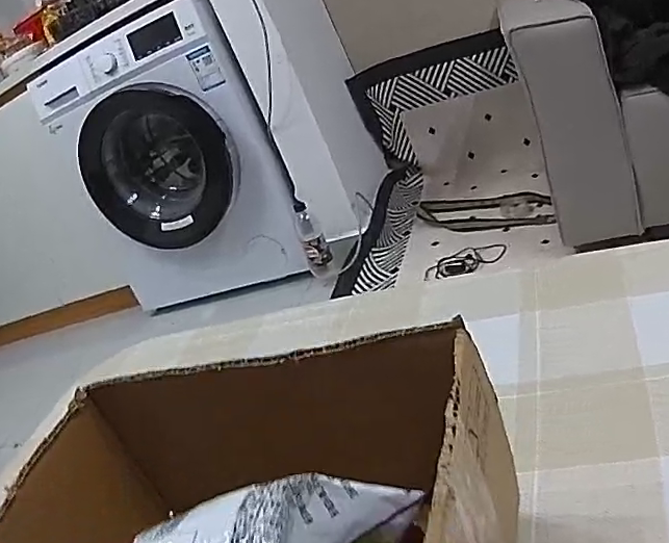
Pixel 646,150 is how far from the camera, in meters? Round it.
1.33 m or so.
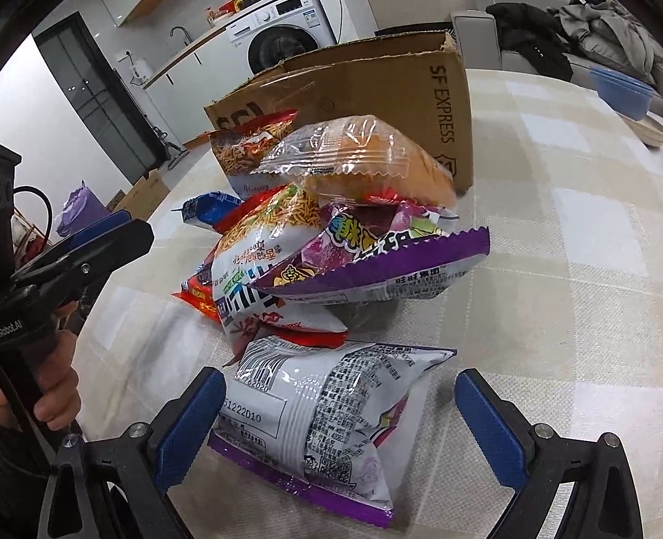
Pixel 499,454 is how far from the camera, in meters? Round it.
0.06 m or so.
